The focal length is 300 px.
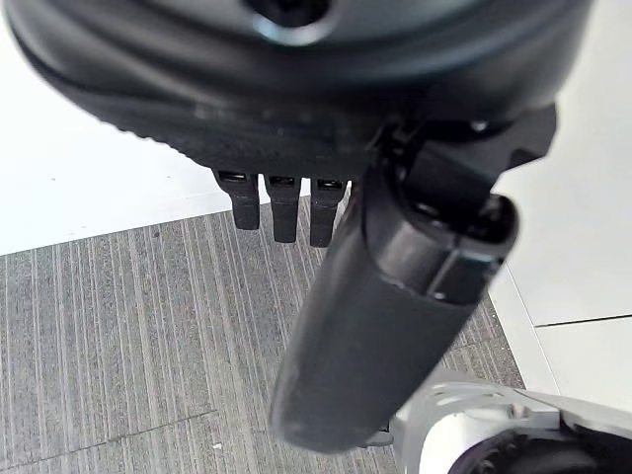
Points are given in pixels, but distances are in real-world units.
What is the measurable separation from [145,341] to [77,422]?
181 millimetres

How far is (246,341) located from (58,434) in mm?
376

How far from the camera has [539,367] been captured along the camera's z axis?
2.003 feet

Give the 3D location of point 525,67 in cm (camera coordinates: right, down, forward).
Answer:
(2.8, -2.6, 4.3)

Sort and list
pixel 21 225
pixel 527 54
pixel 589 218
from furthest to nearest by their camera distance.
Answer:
pixel 21 225 > pixel 589 218 > pixel 527 54

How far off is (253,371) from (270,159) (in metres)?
0.64

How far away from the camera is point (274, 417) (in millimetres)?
86

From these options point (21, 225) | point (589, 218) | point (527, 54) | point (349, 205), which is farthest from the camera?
point (21, 225)

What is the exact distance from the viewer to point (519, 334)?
25.40 inches

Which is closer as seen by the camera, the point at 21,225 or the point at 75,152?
the point at 75,152

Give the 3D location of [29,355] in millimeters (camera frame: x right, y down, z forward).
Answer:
(-598, 214, 595)

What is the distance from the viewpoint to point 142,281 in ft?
2.16

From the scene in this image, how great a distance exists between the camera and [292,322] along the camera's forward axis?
0.66 meters

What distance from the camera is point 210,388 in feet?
2.02

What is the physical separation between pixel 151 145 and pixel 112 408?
50.8 cm

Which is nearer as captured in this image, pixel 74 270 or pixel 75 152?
pixel 75 152

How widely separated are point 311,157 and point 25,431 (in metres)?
0.83

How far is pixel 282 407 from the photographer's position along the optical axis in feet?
0.27

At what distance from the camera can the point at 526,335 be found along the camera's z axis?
0.62 metres

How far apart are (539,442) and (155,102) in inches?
5.77

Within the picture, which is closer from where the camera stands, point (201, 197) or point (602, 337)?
point (602, 337)

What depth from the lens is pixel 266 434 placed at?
602 mm

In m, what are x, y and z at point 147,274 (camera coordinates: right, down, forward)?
(-0.400, 0.056, 0.665)
